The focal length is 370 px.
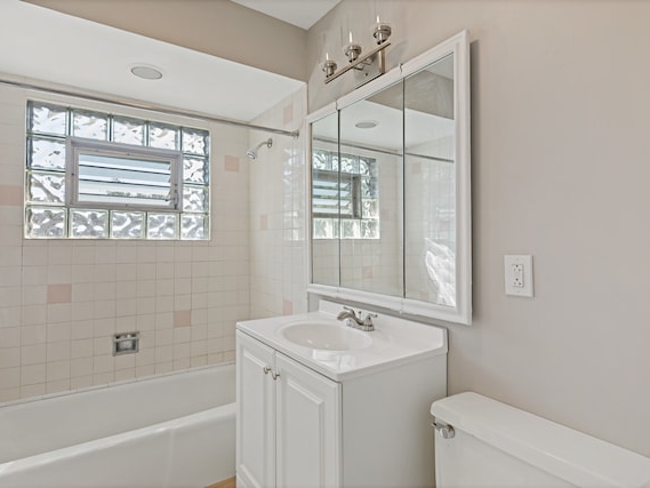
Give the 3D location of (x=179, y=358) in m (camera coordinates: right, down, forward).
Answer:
(-1.03, 0.81, 2.58)

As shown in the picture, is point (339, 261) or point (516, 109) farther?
point (339, 261)

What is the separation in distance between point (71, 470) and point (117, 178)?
5.44 feet

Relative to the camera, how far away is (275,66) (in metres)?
2.07

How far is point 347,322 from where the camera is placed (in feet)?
5.50

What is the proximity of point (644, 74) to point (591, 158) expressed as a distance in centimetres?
21

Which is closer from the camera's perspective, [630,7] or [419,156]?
[630,7]

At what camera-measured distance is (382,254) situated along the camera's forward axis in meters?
1.66

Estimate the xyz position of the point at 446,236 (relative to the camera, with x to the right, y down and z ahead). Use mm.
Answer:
(441, -29, 1350)

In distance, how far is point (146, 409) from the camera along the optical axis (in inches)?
91.9

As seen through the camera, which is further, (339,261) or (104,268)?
(104,268)

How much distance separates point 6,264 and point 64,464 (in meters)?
1.20

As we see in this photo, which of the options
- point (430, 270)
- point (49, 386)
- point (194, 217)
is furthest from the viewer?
point (194, 217)

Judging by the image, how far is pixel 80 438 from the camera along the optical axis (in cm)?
210

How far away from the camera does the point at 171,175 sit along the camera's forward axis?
259 cm

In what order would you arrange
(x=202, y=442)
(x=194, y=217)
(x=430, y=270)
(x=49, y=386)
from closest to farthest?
(x=430, y=270)
(x=202, y=442)
(x=49, y=386)
(x=194, y=217)

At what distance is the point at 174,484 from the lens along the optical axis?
171 centimetres

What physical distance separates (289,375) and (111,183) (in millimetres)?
1854

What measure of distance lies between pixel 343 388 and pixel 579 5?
1258 mm

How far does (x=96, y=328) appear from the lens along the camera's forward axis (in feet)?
7.50

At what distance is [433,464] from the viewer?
1.32m

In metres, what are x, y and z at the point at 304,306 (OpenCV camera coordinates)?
(-0.12, 0.37, 2.19)

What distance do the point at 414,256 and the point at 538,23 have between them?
2.79 ft
